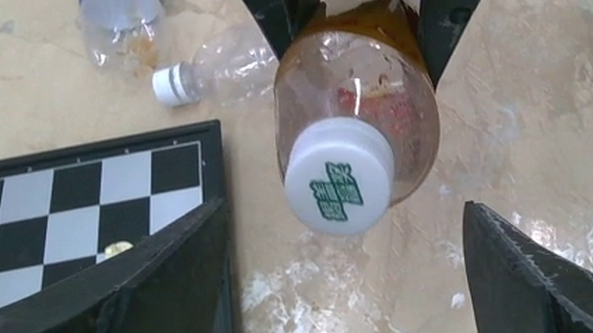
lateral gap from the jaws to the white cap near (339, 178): left: 0.001 m
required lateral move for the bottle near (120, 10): left
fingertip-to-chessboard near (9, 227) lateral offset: left: 0.241 m
